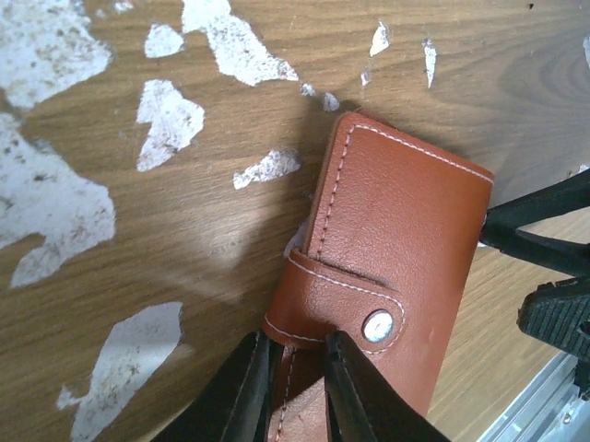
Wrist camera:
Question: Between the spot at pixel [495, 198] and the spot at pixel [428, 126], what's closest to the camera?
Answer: The spot at pixel [428, 126].

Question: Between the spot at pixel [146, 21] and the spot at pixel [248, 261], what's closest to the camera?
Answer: The spot at pixel [146, 21].

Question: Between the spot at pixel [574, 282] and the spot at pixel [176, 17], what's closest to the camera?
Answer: The spot at pixel [176, 17].

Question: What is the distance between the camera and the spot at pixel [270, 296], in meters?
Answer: 0.099 meters.

